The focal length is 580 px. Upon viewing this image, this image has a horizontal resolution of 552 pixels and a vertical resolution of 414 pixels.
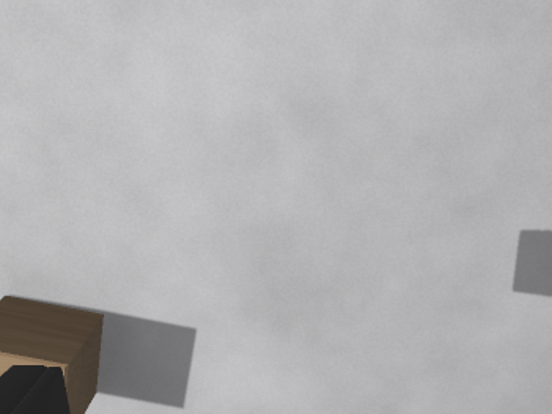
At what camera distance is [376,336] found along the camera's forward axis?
0.21 m

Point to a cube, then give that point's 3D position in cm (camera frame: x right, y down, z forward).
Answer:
(30, 343), at (-8.0, 4.5, 19.0)

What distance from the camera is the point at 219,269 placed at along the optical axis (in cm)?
20.9

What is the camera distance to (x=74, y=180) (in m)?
0.20

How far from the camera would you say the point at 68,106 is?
195mm

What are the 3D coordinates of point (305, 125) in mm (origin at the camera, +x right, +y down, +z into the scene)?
(10, -26, 192)

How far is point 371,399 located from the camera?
0.728ft

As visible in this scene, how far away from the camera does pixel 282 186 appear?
0.20 metres

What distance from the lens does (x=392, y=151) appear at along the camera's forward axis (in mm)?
193

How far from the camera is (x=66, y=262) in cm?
21.1
